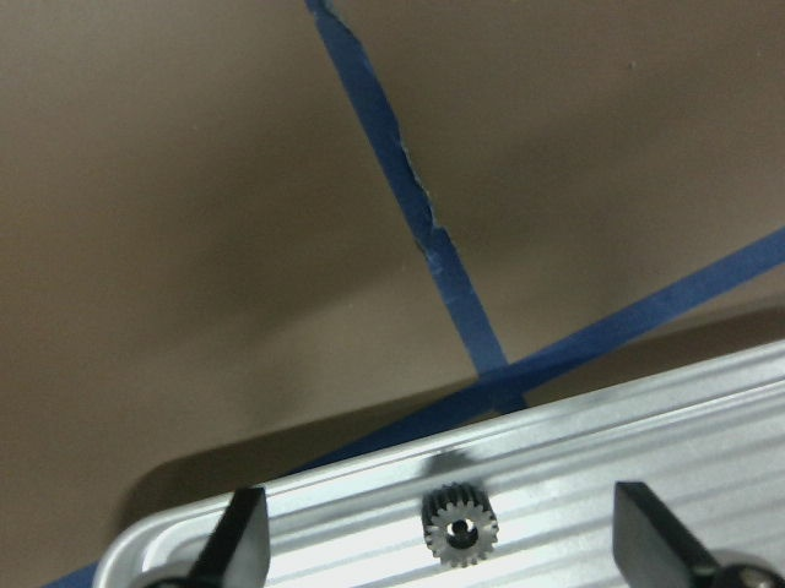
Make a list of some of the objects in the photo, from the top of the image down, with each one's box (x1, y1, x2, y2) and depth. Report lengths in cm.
1. blue tape: [307, 0, 507, 375]; 17.0 cm
2. blue tape: [302, 228, 785, 469]; 17.6 cm
3. silver metal tray: [93, 343, 785, 588]; 17.7 cm
4. black gear: [422, 484, 498, 567]; 16.7 cm

